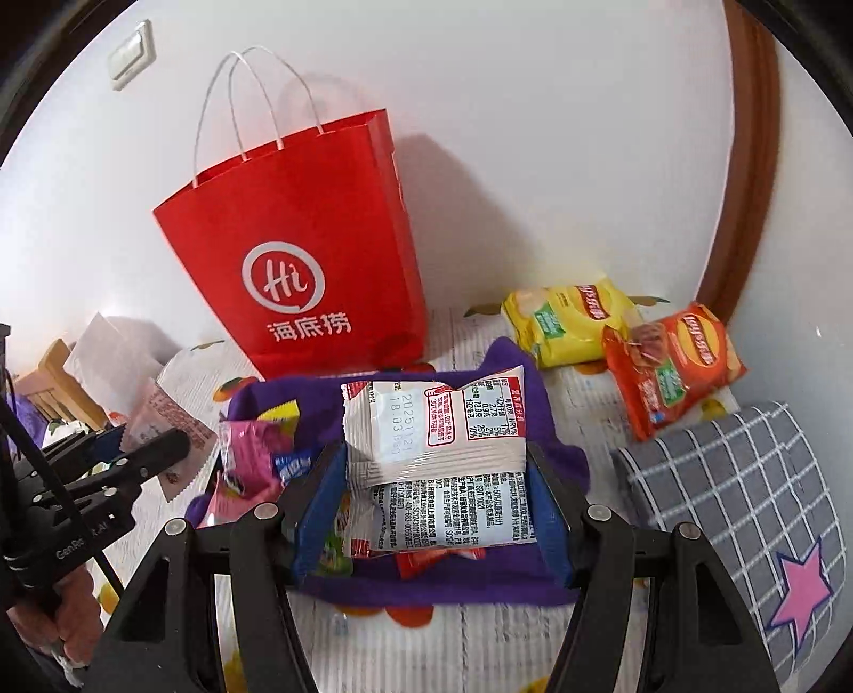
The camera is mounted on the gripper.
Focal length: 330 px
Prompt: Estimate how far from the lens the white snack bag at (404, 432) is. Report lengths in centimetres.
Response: 11 cm.

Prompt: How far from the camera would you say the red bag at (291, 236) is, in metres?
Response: 0.24 m.

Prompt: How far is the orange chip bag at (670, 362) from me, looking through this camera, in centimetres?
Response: 27 cm.

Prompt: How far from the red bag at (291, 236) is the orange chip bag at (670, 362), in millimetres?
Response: 378 mm.

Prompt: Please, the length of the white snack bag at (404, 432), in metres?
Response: 0.07 m.

